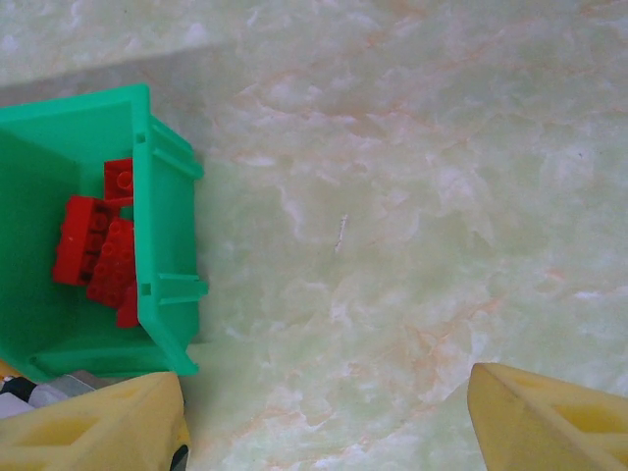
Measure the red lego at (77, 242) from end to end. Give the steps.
Real span ≈ 6.4 cm
Opposite edges: (61, 281), (96, 198)
Span in pixels = √((96 - 61)² + (281 - 198)²) = 90 px
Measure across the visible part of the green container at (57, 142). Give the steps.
Real span ≈ 18.3 cm
Opposite edges: (96, 93), (105, 375)
Span in pixels = √((105 - 96)² + (375 - 93)²) = 282 px
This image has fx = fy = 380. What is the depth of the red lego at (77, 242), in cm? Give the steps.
Distance from the camera = focal length × real span / span in pixels = 380 × 6.4 / 90 = 27.0 cm
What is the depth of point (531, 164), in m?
0.261
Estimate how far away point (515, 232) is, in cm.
25.7
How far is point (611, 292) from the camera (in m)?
0.243
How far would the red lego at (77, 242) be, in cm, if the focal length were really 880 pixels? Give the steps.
Distance from the camera = focal length × real span / span in pixels = 880 × 6.4 / 90 = 62.6 cm
